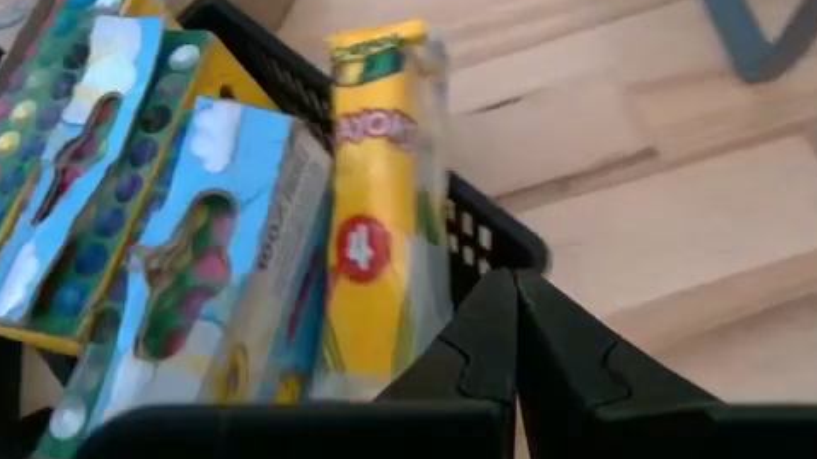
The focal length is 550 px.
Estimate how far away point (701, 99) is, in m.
0.213
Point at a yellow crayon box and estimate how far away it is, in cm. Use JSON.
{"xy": [377, 198], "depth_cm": 12.4}
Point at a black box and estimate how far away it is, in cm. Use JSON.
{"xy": [485, 224], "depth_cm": 15.0}
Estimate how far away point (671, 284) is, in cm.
18.9
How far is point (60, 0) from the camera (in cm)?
13.7
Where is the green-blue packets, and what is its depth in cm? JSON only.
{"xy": [118, 180], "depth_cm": 11.1}
